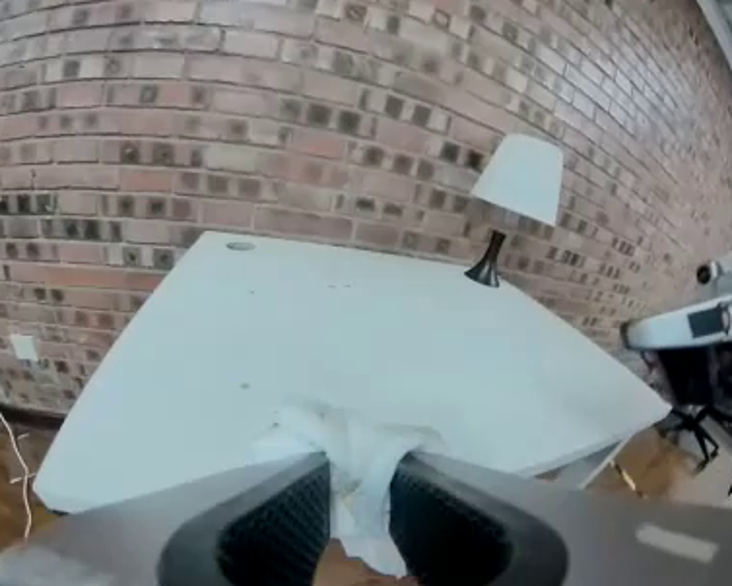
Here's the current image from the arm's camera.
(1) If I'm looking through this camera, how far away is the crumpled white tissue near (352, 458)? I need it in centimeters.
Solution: It's roughly 10.4 cm from the lens.
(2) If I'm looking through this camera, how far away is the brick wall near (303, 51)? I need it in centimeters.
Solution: It's roughly 51.2 cm from the lens.
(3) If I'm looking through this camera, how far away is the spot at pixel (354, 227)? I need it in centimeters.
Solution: It's roughly 71.5 cm from the lens.
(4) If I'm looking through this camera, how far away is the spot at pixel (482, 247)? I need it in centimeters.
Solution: It's roughly 83.9 cm from the lens.
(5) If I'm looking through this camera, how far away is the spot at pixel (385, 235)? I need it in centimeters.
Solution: It's roughly 74.5 cm from the lens.
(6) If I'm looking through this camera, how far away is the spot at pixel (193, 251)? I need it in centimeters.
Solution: It's roughly 48.8 cm from the lens.
